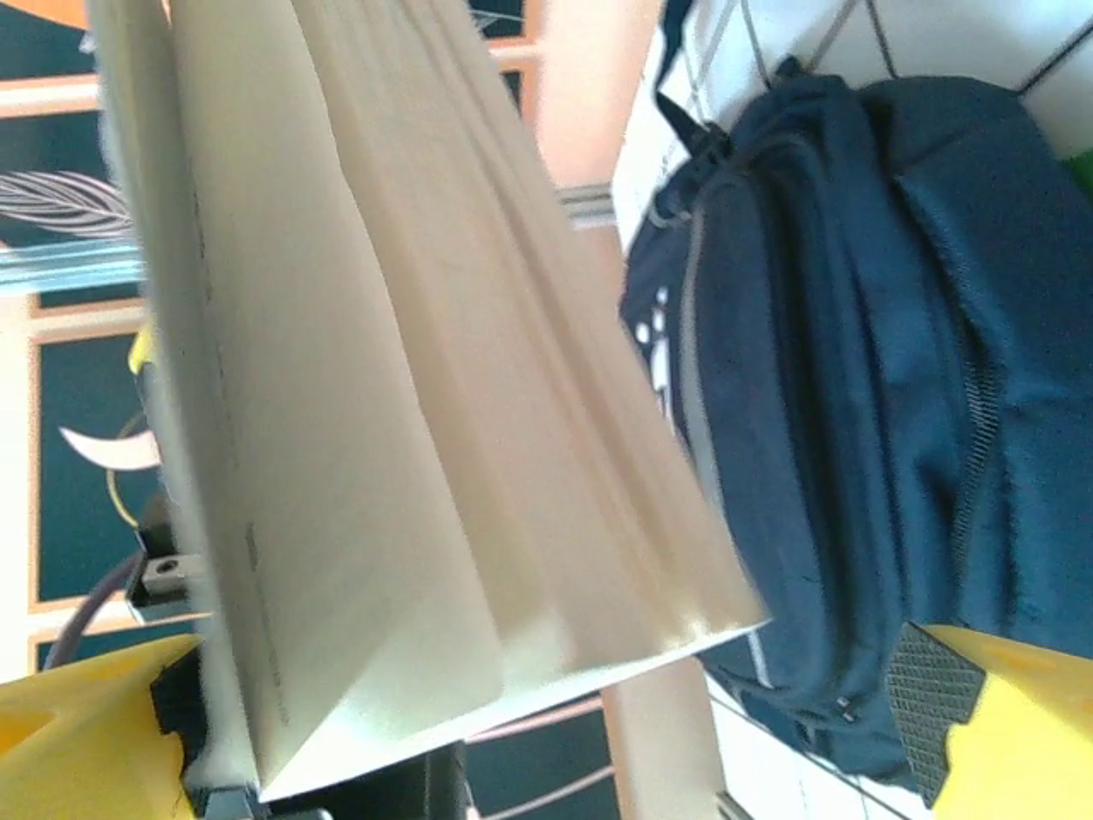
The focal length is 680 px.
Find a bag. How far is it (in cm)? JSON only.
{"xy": [856, 308], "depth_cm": 22.7}
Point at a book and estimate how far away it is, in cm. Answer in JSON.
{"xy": [431, 482], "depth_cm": 8.2}
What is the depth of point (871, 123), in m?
0.23
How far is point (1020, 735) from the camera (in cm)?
6.8
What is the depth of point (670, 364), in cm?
40.5
